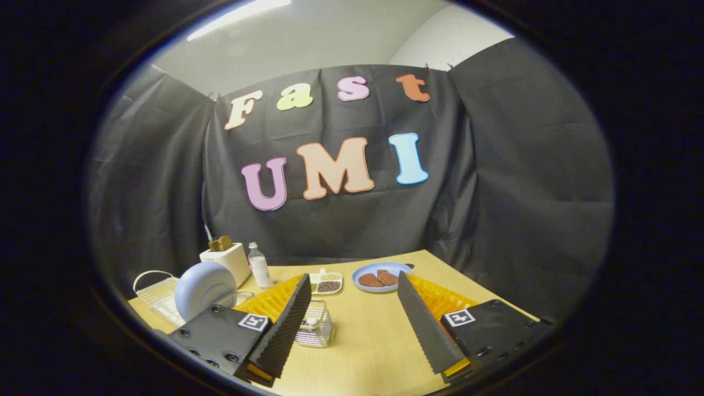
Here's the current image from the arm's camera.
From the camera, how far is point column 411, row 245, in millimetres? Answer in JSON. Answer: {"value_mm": 847}
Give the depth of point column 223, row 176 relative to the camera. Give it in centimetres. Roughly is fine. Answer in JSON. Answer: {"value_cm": 87}
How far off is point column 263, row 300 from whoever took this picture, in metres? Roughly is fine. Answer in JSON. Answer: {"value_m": 0.09}
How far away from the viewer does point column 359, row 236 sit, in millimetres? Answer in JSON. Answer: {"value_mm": 897}
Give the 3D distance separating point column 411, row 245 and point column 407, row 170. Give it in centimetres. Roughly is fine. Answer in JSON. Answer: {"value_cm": 43}
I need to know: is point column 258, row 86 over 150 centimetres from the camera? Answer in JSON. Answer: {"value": false}
